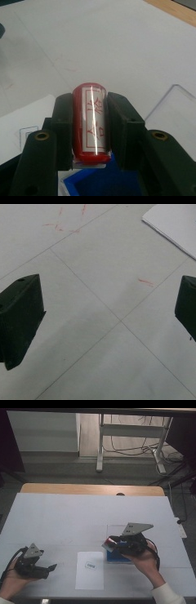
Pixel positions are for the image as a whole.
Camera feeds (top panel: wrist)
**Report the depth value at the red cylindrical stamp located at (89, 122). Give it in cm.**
Looks like 9cm.

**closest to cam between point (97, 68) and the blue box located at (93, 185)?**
That's the blue box located at (93, 185).

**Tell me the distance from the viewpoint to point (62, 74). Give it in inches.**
The camera is 11in from point (62, 74).

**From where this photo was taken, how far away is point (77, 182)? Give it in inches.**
Roughly 7in from the viewpoint.

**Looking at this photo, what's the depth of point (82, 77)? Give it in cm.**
29cm from the camera.

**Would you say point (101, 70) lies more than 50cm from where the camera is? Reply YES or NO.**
NO.

